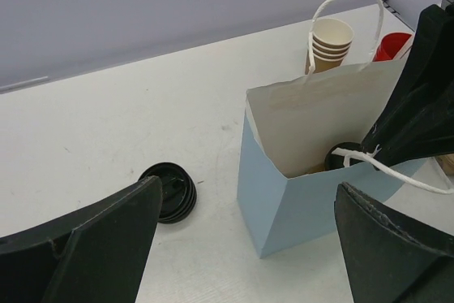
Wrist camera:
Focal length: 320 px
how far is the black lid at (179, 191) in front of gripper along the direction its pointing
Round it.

18 cm

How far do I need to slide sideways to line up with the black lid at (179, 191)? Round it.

left 12 cm

